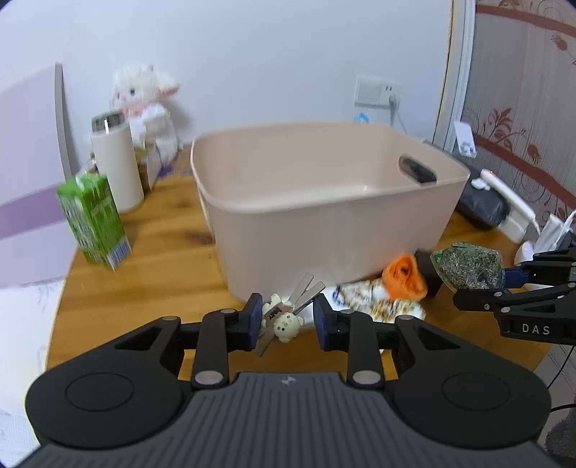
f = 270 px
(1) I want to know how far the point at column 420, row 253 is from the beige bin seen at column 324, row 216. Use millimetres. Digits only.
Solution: 156
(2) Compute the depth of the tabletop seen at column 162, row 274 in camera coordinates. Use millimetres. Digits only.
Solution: 279
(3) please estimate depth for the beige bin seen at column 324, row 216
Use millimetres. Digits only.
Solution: 188
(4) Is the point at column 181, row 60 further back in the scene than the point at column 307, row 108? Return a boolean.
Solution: False
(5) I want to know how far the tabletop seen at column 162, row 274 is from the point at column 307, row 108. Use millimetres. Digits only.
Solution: 595
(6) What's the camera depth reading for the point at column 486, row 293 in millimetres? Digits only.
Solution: 159
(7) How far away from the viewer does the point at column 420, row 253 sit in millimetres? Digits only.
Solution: 277
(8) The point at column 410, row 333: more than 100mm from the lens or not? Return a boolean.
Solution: False
